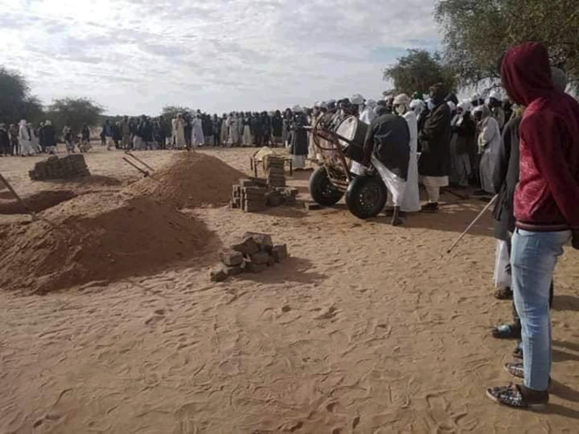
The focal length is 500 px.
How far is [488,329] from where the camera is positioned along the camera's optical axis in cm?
395

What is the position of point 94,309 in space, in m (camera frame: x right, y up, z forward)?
(-1.85, -0.88, 4.71)

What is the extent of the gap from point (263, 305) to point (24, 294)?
2684 millimetres

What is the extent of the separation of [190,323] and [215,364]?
0.77m

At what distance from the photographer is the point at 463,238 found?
6.66 meters

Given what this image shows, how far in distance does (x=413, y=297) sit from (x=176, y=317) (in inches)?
86.4

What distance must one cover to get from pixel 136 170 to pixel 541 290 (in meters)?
13.8

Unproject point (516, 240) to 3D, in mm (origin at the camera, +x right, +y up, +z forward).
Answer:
(1203, -126, 2635)

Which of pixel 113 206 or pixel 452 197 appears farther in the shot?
pixel 452 197

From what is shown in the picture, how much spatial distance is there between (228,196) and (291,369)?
287 inches

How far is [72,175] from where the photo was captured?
12.8 m

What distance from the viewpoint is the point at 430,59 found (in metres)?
32.0

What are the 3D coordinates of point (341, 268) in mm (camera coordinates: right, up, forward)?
(583, -583, 5625)

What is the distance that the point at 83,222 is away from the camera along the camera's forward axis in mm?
6320

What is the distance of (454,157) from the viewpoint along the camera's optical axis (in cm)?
1036

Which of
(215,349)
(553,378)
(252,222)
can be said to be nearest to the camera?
(553,378)

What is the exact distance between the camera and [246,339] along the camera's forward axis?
392 cm

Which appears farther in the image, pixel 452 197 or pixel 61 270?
pixel 452 197

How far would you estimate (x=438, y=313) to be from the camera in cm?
432

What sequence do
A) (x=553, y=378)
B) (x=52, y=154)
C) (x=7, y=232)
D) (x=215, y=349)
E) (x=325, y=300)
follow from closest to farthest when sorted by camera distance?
(x=553, y=378) → (x=215, y=349) → (x=325, y=300) → (x=7, y=232) → (x=52, y=154)

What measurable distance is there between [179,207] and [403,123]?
15.4 feet

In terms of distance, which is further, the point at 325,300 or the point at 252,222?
the point at 252,222

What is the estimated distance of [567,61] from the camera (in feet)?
39.3
